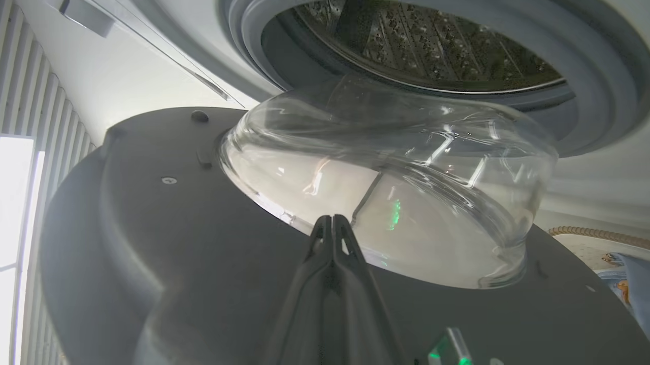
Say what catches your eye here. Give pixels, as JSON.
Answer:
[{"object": "steel drum", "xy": [422, 45]}, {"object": "glass bowl", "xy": [386, 177]}, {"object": "grey-blue gasket", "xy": [558, 66]}]

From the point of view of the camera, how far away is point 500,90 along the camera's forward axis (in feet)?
1.012
